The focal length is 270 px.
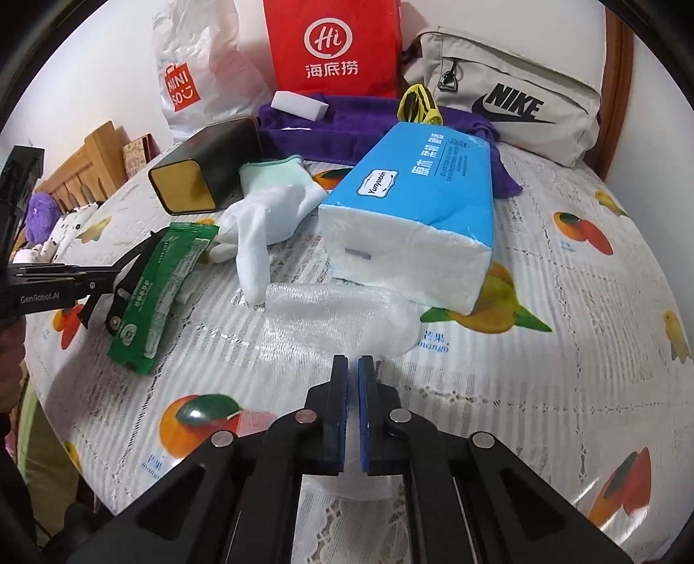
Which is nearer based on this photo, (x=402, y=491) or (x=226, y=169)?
(x=402, y=491)

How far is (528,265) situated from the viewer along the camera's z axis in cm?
16.8

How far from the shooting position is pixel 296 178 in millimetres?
235

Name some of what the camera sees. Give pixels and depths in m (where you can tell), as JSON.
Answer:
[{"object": "white block", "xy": [299, 106], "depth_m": 0.333}, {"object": "purple towel", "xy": [364, 126], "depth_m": 0.336}, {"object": "blue tissue pack", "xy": [416, 208], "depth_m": 0.117}, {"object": "crumpled clear plastic bag", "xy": [343, 315]}, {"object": "beige nike bag", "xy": [507, 100], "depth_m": 0.274}, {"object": "white glove", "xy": [269, 217], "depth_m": 0.165}]

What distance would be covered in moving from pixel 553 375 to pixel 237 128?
346mm

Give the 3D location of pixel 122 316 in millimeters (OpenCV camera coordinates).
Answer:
(-169, 16, 143)

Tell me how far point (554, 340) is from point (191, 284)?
0.249 m

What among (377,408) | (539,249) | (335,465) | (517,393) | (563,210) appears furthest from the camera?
(563,210)

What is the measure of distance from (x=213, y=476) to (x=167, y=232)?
21.0 centimetres

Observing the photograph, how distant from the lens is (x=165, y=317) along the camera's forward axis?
0.146 m

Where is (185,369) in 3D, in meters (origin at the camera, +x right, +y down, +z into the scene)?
(-0.098, 0.044, 0.131)

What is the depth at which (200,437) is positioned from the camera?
0.108 metres

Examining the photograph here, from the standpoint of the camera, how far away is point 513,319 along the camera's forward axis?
142 mm

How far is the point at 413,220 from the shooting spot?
11.4 cm

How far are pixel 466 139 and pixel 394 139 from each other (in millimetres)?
60

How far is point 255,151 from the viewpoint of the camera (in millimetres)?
269

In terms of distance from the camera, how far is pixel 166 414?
0.114 metres

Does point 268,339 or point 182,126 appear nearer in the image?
point 268,339
